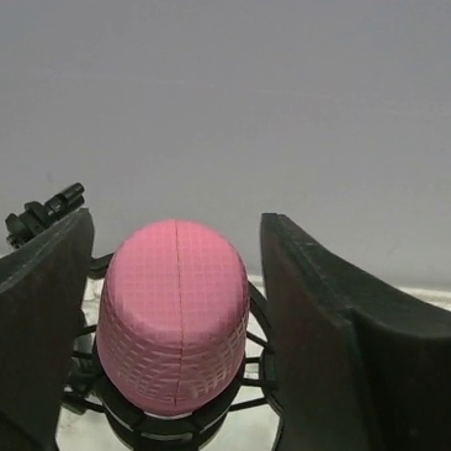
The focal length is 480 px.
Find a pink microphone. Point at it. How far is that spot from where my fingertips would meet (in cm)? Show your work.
Where the fingertips would meet: at (179, 227), depth ≈ 14.9 cm
Pink microphone: at (174, 313), depth ≈ 11.4 cm
Ahead = object depth - fingertip depth = 11.4 - 14.9 = -3.5 cm
Right of the fingertips ≈ 0.0 cm
Down from the fingertips ≈ 1.6 cm
Total distance = √(ahead² + right² + down²) = √((-3.5)² + 0.0² + 1.6²) = 3.8 cm
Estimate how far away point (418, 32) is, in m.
0.260
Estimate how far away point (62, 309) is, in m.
0.116
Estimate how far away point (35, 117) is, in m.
0.332
